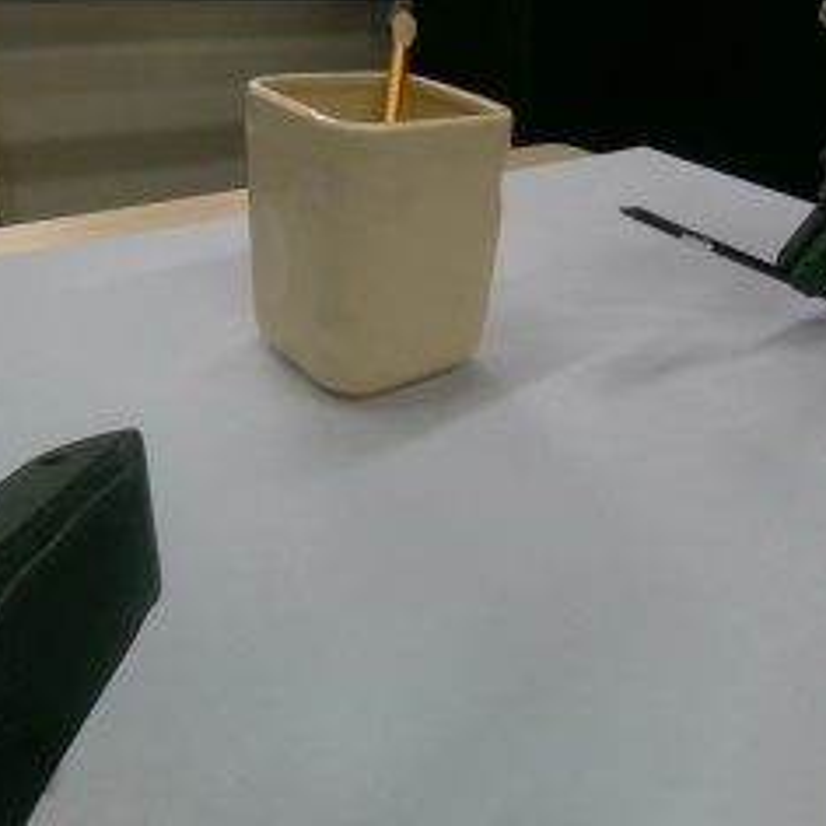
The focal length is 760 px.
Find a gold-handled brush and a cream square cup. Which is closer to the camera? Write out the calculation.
Gold-handled brush: at (404, 26), depth ≈ 32.0 cm
Cream square cup: at (372, 194), depth ≈ 25.6 cm
Comparison: 25.6 < 32.0
Closer: cream square cup
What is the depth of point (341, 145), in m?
0.25
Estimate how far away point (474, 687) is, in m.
0.20
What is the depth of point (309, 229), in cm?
27.0
